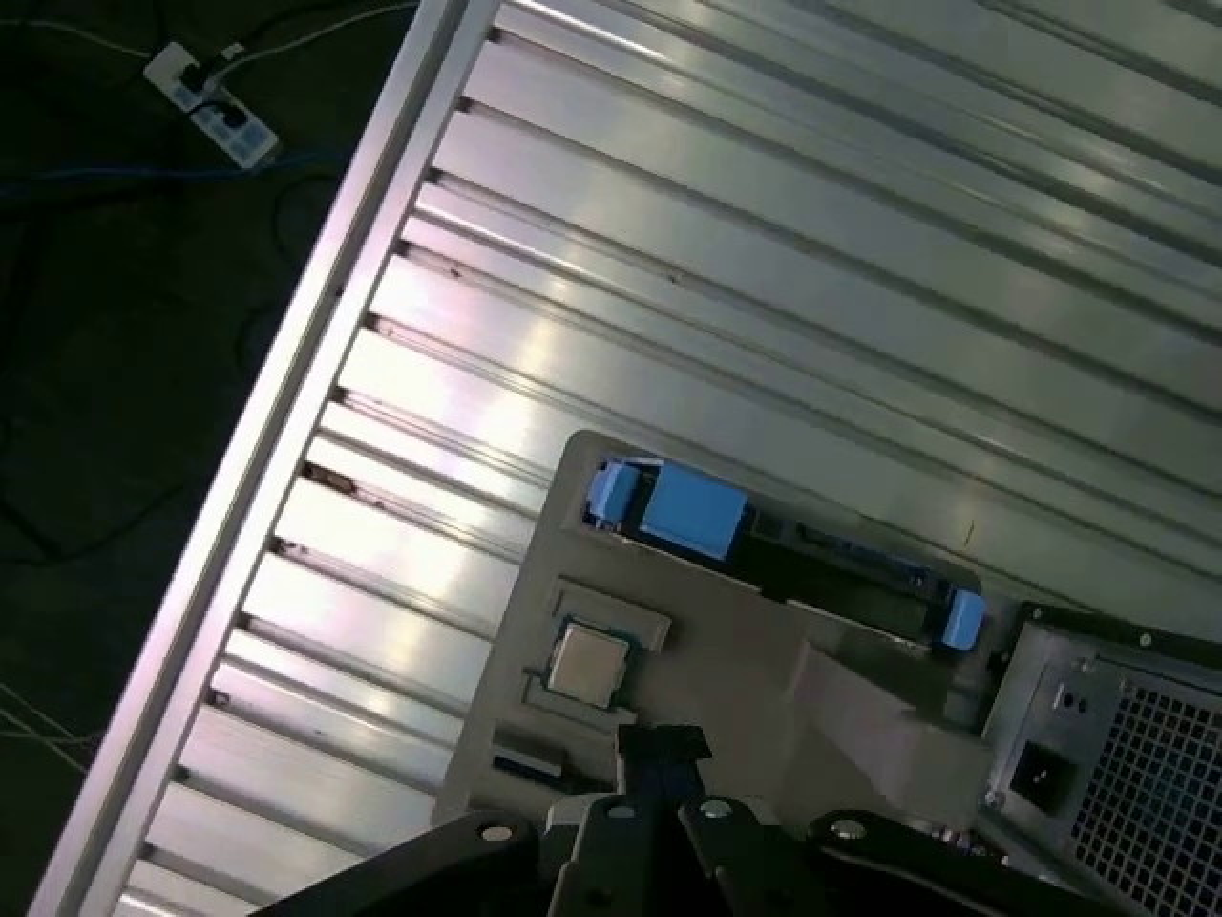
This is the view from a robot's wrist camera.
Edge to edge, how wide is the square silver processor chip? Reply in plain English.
Best guess: 3.4 cm.
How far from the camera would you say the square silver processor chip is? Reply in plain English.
It's about 35.1 cm away.
